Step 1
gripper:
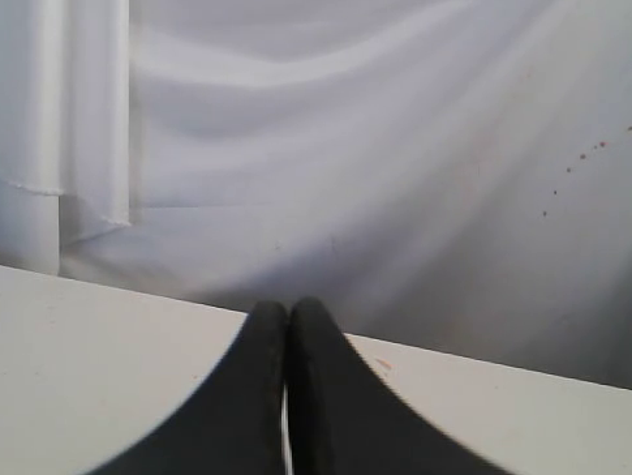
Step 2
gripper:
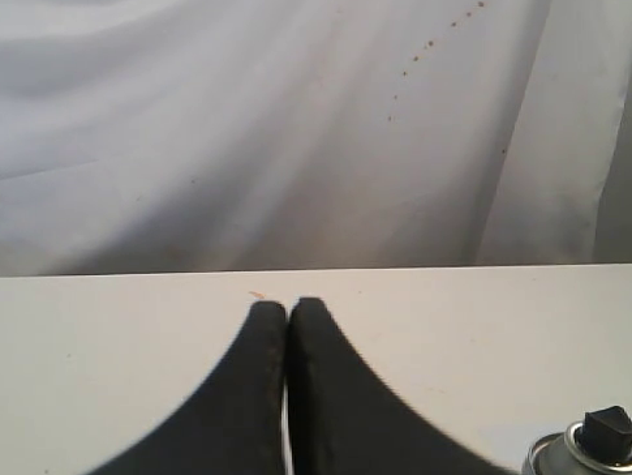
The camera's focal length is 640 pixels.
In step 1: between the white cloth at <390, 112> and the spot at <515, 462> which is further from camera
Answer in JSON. {"value": "white cloth at <390, 112>"}
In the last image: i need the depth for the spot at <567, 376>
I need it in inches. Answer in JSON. {"value_in": 23.7}
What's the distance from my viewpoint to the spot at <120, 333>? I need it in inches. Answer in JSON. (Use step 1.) {"value_in": 24.7}
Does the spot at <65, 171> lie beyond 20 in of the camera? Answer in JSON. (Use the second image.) {"value": true}
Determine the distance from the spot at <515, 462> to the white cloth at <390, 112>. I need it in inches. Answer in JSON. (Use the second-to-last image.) {"value_in": 16.9}
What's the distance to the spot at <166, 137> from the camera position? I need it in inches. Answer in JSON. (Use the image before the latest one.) {"value_in": 33.1}
